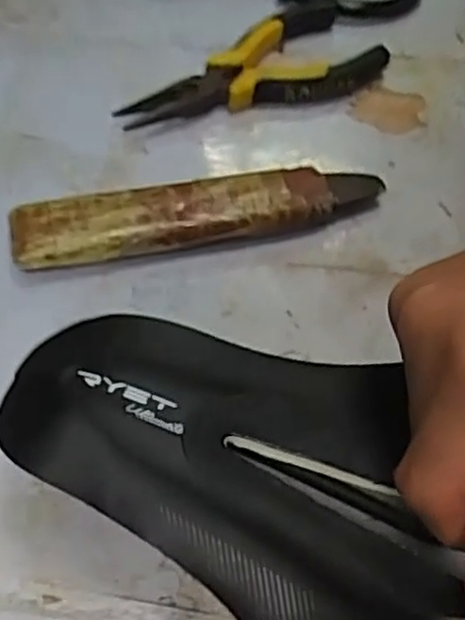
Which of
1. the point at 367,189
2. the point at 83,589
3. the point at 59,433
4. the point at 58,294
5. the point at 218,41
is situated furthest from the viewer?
the point at 218,41

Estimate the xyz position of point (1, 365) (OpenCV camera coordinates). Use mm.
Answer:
(-105, 25, 316)

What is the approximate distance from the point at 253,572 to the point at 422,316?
3.81 inches

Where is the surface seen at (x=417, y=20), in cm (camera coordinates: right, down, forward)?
(11.4, -17.9, 49.4)

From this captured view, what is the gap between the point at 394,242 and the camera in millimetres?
379

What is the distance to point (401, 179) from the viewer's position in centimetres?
40.3

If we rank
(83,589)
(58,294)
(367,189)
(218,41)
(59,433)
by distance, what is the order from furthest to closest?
(218,41) → (367,189) → (58,294) → (83,589) → (59,433)

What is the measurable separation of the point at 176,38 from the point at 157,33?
0.041ft

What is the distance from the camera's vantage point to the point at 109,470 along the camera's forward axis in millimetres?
229

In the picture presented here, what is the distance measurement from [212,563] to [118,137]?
0.256 m

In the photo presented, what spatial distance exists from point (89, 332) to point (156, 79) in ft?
0.760

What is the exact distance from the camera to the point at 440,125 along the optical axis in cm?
43.5

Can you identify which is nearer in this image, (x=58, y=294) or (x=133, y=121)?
(x=58, y=294)

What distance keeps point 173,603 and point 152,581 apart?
0.012m

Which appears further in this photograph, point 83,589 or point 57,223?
point 57,223

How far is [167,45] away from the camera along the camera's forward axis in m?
0.463

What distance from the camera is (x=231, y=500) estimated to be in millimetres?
231

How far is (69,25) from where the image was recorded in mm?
477

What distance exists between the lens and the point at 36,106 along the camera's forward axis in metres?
0.423

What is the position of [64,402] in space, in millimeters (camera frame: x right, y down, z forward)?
(-59, 32, 243)

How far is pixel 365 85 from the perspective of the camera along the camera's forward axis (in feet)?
1.470

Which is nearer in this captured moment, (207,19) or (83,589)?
(83,589)

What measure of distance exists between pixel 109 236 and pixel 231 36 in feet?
0.656
